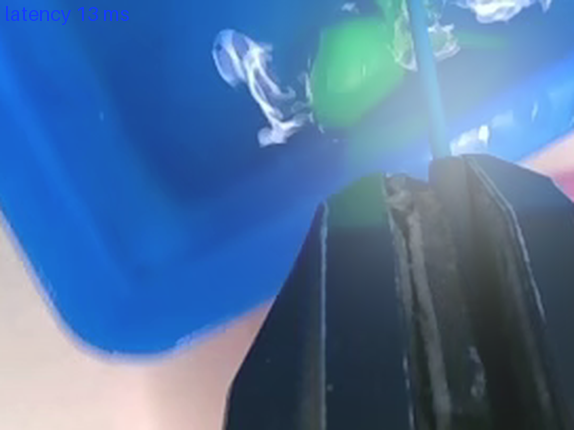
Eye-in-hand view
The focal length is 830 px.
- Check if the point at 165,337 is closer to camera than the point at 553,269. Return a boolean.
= False
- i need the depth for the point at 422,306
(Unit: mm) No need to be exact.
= 70
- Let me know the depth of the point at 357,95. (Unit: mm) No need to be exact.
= 164
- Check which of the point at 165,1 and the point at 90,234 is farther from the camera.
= point at 165,1
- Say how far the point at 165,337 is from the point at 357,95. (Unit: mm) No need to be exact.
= 59
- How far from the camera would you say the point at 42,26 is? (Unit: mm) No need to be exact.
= 164
